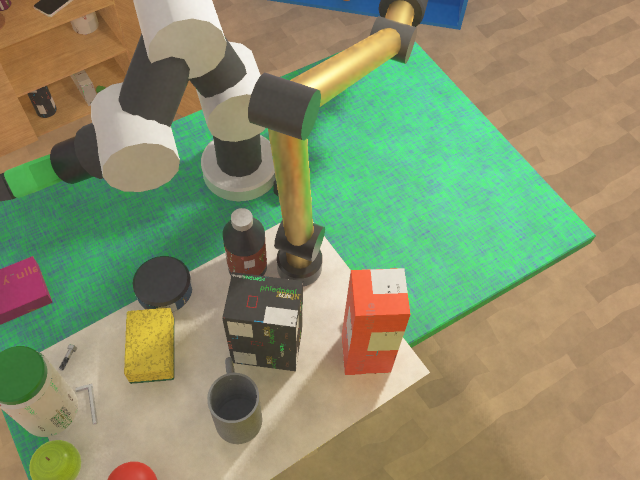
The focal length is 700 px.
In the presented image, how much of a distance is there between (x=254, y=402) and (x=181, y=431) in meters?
0.11

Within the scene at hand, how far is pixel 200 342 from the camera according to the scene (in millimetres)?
1023

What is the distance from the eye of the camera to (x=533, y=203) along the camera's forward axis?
1.17 metres

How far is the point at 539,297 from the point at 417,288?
1.01m

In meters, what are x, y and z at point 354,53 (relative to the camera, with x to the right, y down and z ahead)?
(0.042, -0.228, 0.851)

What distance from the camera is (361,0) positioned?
2564 mm

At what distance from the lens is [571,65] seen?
2.44 meters

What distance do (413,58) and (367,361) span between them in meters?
0.65

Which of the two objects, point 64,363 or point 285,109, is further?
point 64,363

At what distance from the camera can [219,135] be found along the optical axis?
39.80 inches

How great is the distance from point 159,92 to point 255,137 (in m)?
0.23

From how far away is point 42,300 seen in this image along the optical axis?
103.2 centimetres

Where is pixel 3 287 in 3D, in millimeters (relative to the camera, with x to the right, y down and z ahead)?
(-468, 70, 1030)

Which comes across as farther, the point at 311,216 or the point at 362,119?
the point at 362,119

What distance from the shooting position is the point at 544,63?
2.45 metres

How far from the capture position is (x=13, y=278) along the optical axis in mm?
1038

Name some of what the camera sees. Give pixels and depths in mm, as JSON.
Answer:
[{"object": "hex key", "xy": [91, 400], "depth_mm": 968}, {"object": "box", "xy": [264, 320], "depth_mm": 874}]
